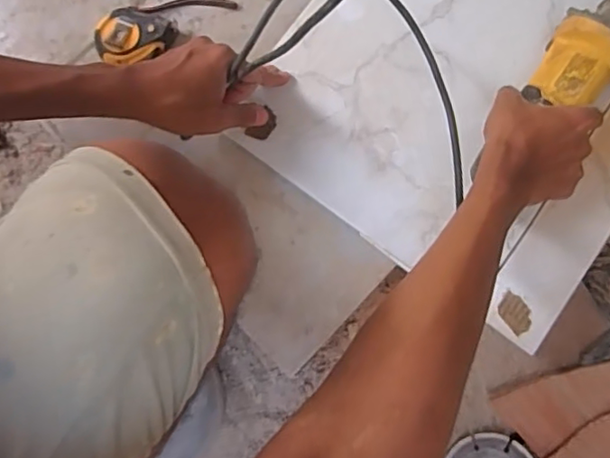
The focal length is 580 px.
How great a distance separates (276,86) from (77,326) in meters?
0.39

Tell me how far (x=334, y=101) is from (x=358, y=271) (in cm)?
18.0

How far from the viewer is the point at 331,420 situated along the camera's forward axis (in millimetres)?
331

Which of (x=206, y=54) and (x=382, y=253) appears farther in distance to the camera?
(x=382, y=253)

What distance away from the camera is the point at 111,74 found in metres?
0.49

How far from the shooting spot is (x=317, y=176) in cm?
60.9

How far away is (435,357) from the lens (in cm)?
34.5

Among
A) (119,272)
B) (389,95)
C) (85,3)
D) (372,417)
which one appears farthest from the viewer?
(85,3)

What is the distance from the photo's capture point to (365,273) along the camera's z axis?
611 millimetres

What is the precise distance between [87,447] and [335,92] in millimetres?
413

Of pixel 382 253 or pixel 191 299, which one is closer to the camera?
pixel 191 299

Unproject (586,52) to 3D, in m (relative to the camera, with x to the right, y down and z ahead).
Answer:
(0.266, -0.165, 0.502)

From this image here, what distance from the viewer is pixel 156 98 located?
49.7 cm

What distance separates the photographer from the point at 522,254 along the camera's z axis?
566 mm

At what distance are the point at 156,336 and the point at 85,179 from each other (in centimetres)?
8.1

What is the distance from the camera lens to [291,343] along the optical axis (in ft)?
2.02

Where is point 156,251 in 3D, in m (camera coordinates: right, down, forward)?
(-0.066, 0.009, 0.284)

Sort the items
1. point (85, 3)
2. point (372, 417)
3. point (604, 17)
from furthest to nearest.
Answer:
point (85, 3) → point (604, 17) → point (372, 417)

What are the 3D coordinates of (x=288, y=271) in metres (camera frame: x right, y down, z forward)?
(-0.014, 0.041, 0.620)

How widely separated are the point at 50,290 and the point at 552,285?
1.472ft

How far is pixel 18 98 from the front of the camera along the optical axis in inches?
17.74

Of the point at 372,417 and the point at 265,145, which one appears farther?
the point at 265,145

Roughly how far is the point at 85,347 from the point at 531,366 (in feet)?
1.52
